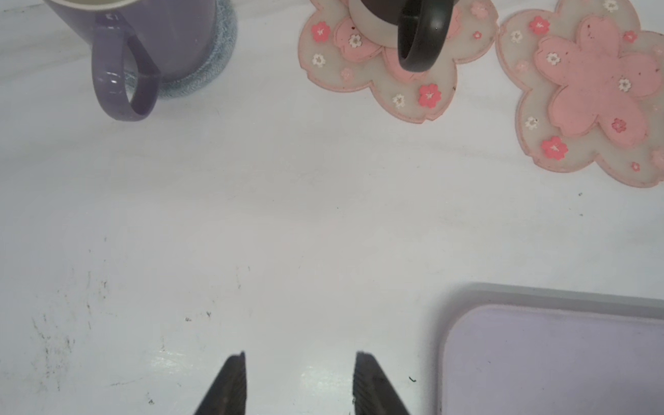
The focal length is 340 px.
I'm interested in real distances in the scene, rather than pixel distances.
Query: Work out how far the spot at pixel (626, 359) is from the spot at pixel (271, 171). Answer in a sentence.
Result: Going straight from the spot at pixel (626, 359) to the spot at pixel (271, 171) covers 259 mm.
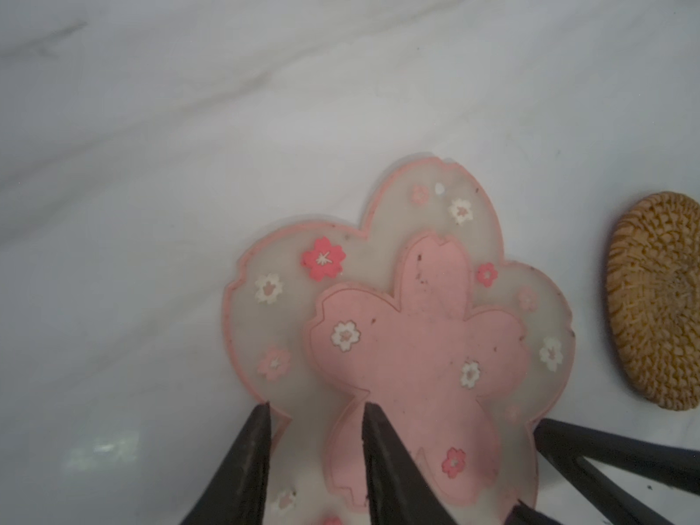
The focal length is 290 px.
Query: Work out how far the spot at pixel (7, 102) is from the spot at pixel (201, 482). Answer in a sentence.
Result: Going straight from the spot at pixel (7, 102) to the spot at pixel (201, 482) covers 116 mm.
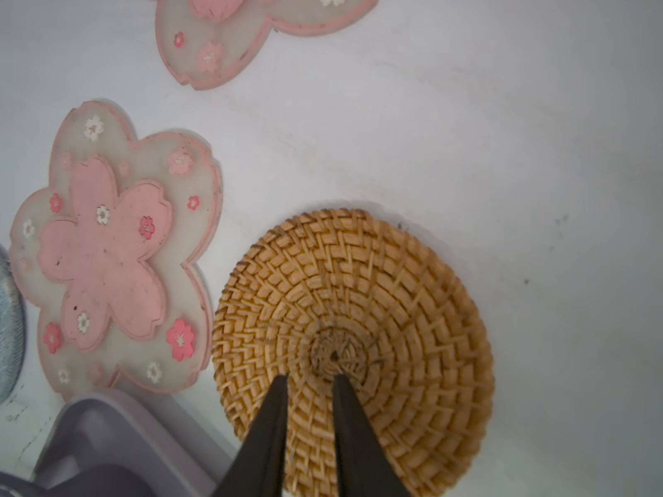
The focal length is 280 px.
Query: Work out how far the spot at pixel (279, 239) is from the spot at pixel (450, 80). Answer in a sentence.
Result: Going straight from the spot at pixel (279, 239) to the spot at pixel (450, 80) covers 83 mm.
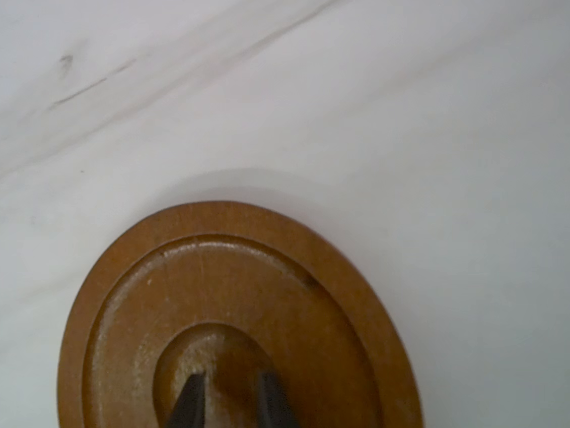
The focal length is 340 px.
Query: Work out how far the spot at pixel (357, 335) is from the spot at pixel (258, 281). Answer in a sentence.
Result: Going straight from the spot at pixel (357, 335) to the spot at pixel (258, 281) covers 28 mm.
